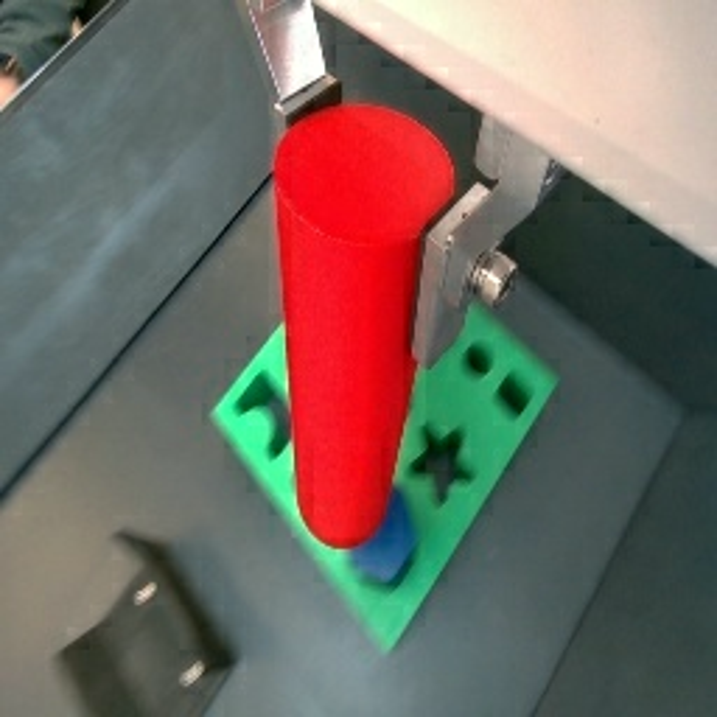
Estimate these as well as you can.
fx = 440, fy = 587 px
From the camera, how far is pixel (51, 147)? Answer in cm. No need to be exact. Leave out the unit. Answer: 47
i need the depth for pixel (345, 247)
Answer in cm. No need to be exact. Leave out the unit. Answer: 11
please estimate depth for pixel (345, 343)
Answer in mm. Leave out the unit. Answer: 129
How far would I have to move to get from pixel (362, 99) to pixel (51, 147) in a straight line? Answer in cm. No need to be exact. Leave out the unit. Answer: 35
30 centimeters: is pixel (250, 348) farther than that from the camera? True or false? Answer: true
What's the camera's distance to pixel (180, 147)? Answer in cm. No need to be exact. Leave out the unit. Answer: 52
